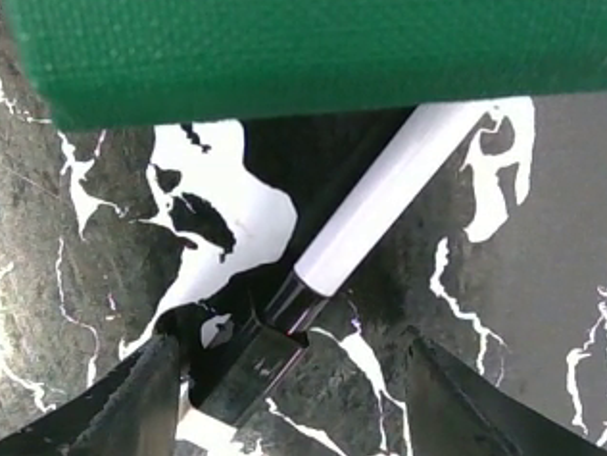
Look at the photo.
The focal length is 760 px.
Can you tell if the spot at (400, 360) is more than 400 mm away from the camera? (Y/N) N
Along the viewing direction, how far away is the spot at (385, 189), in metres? 0.13 m
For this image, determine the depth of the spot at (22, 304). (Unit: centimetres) 14 cm
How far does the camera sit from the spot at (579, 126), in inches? 6 in
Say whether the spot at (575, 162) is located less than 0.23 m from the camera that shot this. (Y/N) Y
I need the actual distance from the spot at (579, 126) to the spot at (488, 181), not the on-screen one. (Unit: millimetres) 19 mm
